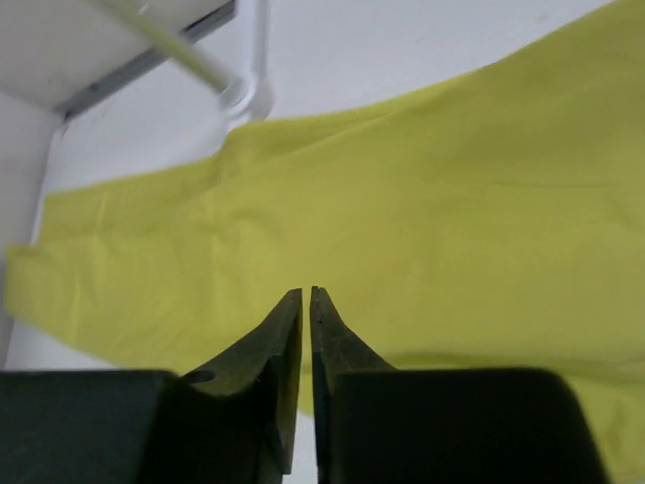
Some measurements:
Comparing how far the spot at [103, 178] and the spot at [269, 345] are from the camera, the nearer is the spot at [269, 345].
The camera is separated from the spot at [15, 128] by 74.5 cm.
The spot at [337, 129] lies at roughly 36.5 cm from the camera.
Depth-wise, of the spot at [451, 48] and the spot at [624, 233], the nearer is the spot at [624, 233].
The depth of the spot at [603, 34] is 25.6 cm.
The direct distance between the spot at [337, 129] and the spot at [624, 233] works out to 22.7 cm.
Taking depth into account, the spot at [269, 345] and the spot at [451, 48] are 31.1 cm apart.
